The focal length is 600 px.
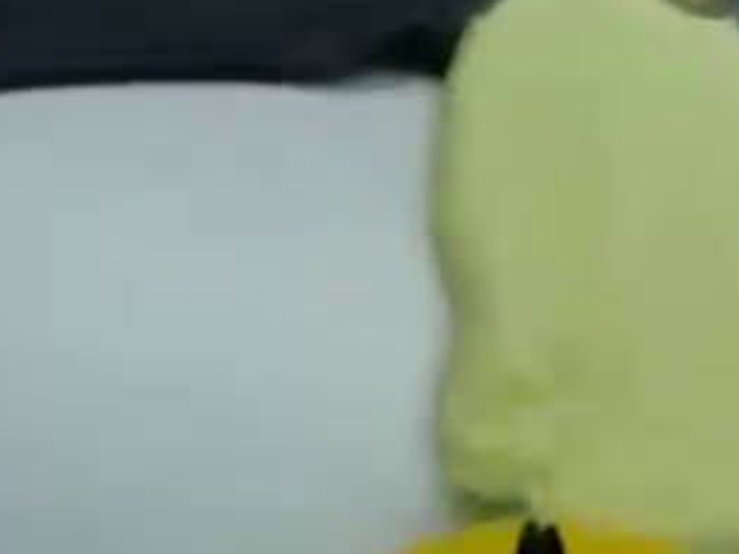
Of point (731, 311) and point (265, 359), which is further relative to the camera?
point (731, 311)

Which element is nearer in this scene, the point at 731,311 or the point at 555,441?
the point at 555,441

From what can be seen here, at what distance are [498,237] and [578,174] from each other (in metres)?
0.051

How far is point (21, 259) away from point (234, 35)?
0.339ft

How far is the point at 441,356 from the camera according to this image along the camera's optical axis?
0.172 metres

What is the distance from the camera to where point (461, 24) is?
0.763 ft

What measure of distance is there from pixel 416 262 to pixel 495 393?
47mm

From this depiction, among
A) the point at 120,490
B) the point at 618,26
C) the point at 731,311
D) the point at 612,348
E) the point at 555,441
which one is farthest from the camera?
the point at 618,26

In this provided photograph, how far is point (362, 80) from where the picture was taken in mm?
208

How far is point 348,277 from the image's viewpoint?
0.174m

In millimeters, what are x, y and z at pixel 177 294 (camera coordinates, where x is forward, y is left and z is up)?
(157, 52, -5)

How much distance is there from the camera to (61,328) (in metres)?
0.143

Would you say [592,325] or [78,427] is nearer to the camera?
[78,427]

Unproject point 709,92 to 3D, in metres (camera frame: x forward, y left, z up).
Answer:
(0.276, -0.177, 0.101)

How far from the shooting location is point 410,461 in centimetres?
15.6

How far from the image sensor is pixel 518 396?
160 millimetres

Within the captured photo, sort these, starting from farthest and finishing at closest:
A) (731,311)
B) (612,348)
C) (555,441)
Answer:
(731,311) > (612,348) > (555,441)

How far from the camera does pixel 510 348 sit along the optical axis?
0.164 meters

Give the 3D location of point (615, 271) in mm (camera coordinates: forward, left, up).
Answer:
(191, -82, 2)

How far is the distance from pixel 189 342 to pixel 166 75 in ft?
0.293

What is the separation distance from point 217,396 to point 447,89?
0.136 m

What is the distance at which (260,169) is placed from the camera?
0.181 metres

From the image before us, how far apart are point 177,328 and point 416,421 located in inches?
2.70
